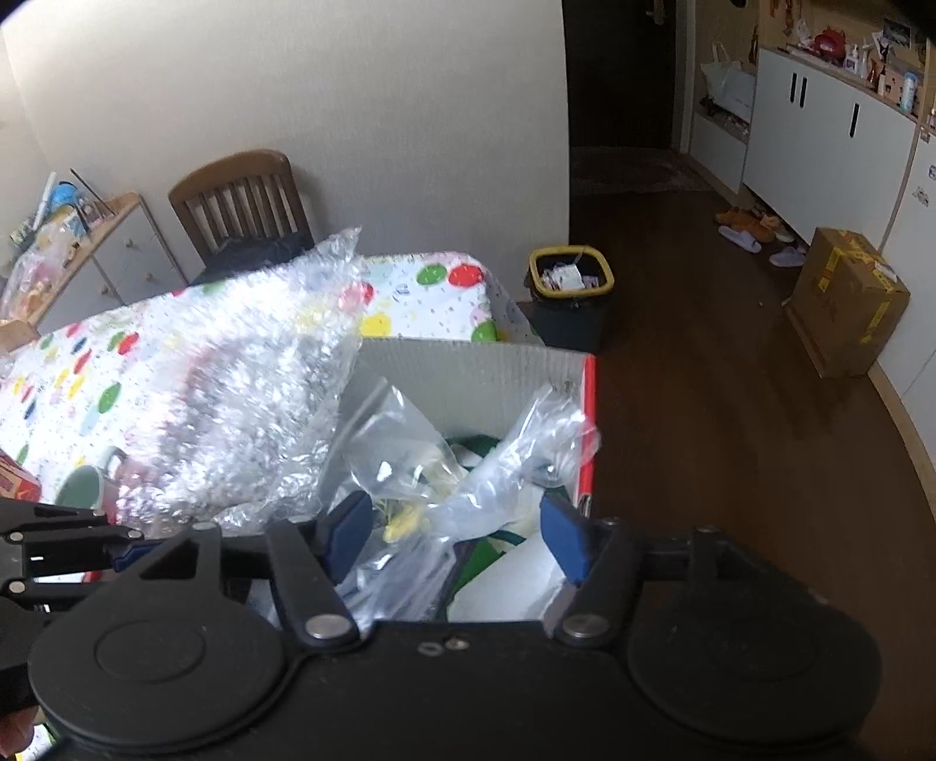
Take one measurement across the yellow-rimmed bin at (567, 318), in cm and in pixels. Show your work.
Real span ≈ 23.4 cm
Edge pixels: (528, 289), (609, 303)
Apparent span = √((609 - 528)² + (303 - 289)²) = 82 px
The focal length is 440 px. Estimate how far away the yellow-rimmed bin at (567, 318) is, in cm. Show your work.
Depth = focal length · real span / apparent span = 440 · 23.4 / 82 = 125.6 cm
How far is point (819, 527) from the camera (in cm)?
86.2
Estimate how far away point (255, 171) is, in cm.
93.2
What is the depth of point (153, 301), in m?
0.555
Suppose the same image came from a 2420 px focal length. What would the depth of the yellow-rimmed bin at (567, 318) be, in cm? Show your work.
Depth = focal length · real span / apparent span = 2420 · 23.4 / 82 = 690.6 cm
